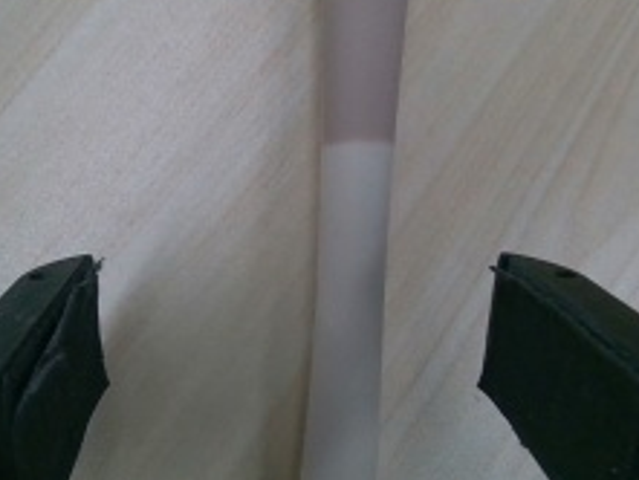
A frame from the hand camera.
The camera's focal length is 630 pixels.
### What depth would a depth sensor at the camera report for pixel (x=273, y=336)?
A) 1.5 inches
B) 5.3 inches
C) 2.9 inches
B

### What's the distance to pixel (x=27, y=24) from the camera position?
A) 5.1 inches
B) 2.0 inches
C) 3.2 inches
A

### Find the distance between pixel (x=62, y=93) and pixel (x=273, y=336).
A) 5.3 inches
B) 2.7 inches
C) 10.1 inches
B

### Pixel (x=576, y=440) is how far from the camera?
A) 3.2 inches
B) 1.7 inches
A

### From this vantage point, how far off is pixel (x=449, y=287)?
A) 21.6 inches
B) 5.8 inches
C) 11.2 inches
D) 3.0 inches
B

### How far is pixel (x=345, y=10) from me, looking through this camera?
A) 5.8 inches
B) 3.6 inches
A

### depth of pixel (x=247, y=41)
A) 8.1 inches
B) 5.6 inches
B

